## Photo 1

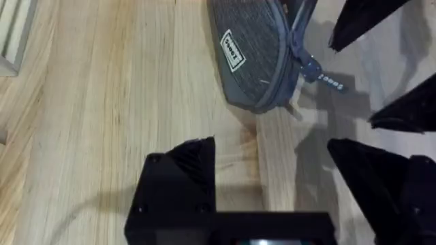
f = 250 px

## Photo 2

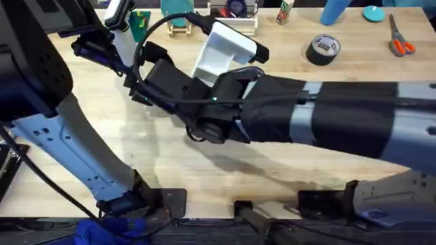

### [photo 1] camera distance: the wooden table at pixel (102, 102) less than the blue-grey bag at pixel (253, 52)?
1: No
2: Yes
1

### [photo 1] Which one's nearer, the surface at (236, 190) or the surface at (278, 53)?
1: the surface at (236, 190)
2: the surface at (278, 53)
2

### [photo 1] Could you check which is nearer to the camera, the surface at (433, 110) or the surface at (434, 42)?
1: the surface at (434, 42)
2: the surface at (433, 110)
2

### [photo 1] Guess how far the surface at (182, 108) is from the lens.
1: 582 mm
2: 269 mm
2

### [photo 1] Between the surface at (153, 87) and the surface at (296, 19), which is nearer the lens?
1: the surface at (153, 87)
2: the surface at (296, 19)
2

